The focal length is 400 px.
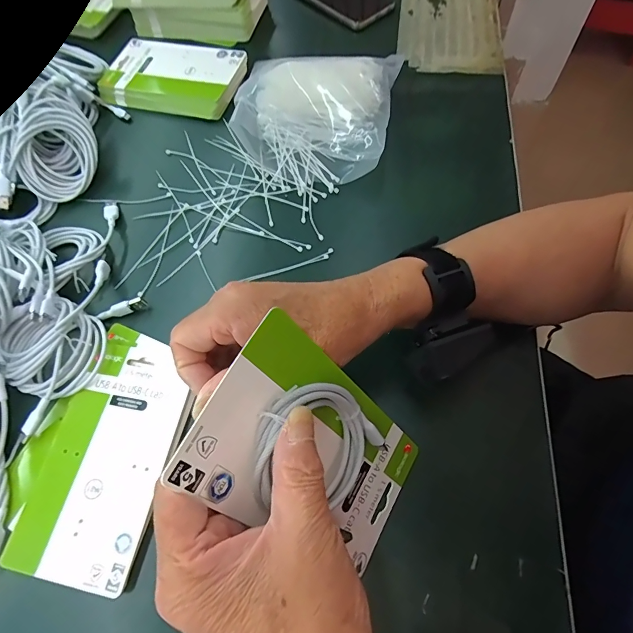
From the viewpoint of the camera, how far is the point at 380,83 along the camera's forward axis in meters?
0.447

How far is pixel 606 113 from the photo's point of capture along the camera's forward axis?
1324 mm

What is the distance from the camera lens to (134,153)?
0.488 meters

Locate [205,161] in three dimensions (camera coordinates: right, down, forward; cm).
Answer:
(-12.7, -17.9, 45.6)

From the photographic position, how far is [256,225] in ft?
1.358

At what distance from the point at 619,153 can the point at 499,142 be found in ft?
4.632

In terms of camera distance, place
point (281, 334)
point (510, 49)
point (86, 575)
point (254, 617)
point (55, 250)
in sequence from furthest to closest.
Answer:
point (510, 49) → point (55, 250) → point (86, 575) → point (281, 334) → point (254, 617)

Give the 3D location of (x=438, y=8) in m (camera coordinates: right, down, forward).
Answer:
(0.162, -0.408, 0.526)

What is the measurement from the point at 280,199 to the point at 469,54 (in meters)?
0.303

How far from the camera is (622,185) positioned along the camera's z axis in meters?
1.549

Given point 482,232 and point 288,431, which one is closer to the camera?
point 288,431

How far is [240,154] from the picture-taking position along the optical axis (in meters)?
0.448

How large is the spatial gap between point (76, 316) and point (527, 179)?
178.4 centimetres

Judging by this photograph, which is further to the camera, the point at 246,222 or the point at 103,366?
the point at 246,222

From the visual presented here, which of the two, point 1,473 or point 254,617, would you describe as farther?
point 1,473

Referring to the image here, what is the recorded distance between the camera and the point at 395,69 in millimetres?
460

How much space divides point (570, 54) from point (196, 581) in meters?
1.615

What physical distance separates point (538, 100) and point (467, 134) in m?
1.237

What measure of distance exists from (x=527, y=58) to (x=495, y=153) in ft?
3.675

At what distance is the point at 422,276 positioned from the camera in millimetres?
267

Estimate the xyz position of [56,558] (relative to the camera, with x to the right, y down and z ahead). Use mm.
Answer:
(-190, 177, 290)

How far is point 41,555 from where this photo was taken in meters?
0.293

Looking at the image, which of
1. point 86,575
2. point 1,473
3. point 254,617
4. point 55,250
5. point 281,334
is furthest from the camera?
point 55,250
